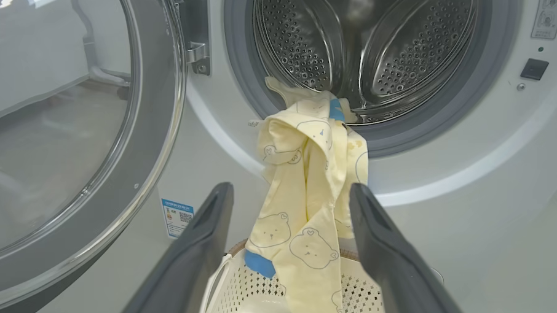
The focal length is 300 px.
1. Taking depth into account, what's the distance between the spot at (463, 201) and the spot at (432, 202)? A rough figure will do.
About 4cm.
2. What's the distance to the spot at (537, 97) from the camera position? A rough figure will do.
About 33cm.
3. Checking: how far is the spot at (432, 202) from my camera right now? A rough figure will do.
About 42cm.
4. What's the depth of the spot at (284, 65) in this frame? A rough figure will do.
About 47cm.
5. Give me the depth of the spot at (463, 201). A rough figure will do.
About 41cm.
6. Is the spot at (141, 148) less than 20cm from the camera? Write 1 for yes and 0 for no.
0
